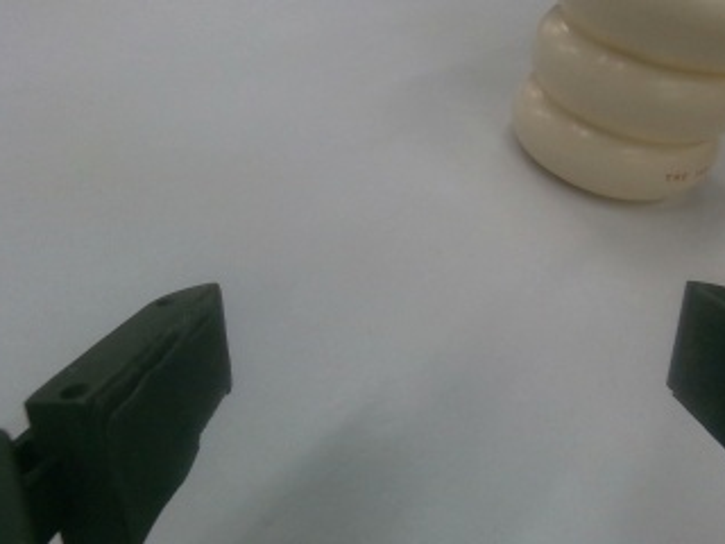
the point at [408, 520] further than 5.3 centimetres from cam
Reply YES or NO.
YES
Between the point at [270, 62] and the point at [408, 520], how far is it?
~25.6 centimetres
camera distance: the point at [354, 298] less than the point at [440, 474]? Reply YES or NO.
NO
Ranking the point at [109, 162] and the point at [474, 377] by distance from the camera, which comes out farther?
the point at [109, 162]
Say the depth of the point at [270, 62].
~29.0 centimetres
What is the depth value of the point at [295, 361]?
~16.0 centimetres
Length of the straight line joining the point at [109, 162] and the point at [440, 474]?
~18.5 centimetres
